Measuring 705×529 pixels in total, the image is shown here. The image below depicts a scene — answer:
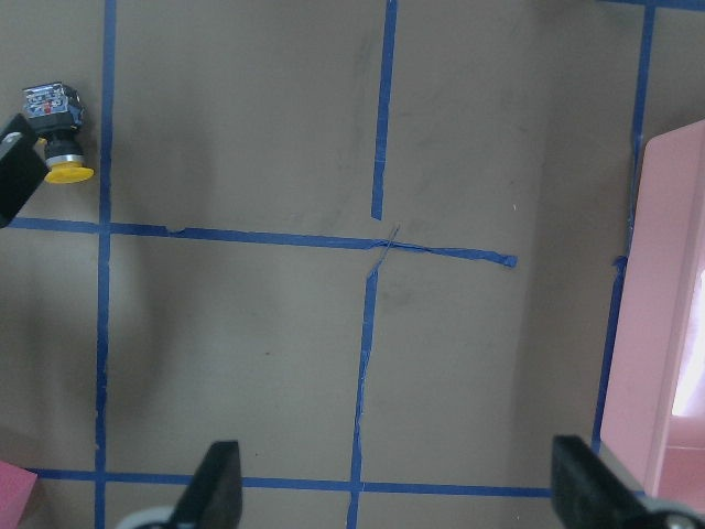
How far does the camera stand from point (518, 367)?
19.43 inches

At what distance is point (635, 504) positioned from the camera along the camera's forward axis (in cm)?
11.1

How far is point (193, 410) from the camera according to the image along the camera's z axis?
0.482 metres

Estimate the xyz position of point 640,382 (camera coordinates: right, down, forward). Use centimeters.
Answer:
(24.8, 10.1, 44.1)

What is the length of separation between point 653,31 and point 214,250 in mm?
447

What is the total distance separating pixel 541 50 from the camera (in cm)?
45.9

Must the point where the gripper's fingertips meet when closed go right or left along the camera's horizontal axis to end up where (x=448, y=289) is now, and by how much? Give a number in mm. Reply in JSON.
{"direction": "right", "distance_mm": 77}

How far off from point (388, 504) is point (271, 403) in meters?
0.154

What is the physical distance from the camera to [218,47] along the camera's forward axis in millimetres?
445

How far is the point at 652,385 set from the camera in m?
0.422

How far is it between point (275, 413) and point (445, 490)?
0.185m

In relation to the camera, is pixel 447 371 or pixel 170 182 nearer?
pixel 170 182

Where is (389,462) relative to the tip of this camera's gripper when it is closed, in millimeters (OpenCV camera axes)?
(22, 133, 338)

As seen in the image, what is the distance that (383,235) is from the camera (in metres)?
0.472

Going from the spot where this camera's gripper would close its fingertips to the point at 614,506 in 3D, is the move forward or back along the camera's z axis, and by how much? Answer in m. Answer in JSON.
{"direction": "back", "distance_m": 0.050}

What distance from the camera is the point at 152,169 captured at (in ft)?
1.492

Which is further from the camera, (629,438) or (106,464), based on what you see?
(106,464)

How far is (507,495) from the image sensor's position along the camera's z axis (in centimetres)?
50.9

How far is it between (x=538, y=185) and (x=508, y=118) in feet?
0.222

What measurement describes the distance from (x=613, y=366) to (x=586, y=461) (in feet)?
1.358

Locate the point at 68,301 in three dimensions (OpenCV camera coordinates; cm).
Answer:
(-26.0, 3.2, 46.5)

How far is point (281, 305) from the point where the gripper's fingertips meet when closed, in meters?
0.325

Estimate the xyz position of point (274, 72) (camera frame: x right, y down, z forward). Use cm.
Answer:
(-7.0, -17.1, 45.0)

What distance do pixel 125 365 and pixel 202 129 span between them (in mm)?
228
